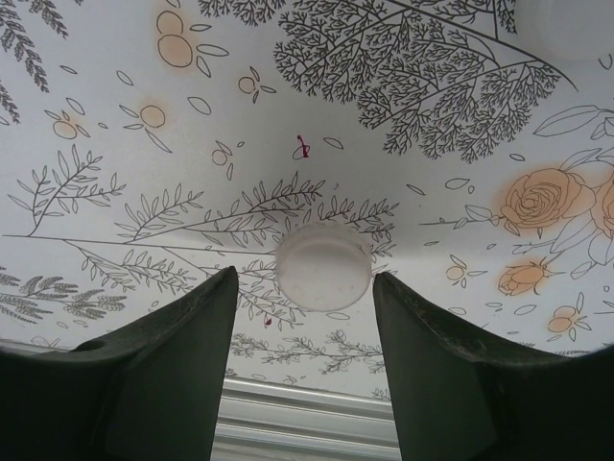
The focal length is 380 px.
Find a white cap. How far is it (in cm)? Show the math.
Position in the image: (323, 265)
Opposite edges: (275, 266), (371, 266)
Size in pixels = 371 - 275 = 96 px
Real size: about 4.0 cm
Depth = focal length * real size / size in pixels = 380 * 4.0 / 96 = 15.8 cm
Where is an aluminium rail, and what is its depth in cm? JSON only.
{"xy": [307, 408], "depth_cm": 22.5}
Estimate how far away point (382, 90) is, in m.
0.125
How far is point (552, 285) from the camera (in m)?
0.167
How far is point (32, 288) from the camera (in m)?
0.178
